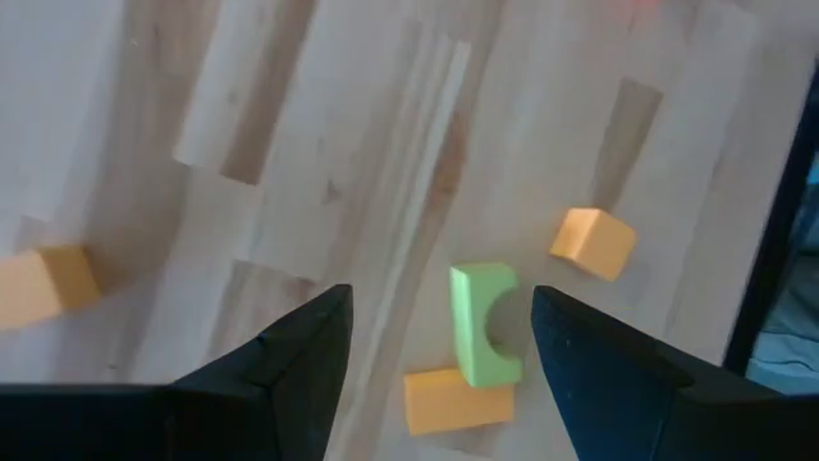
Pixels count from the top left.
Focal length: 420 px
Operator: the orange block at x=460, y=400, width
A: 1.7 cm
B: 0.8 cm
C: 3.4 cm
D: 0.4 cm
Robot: C
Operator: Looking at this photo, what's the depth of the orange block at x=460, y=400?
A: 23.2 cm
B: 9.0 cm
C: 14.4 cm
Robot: A
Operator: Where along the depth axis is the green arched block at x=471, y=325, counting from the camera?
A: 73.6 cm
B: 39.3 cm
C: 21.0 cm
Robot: C
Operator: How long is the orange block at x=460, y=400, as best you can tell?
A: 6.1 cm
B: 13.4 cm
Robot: A
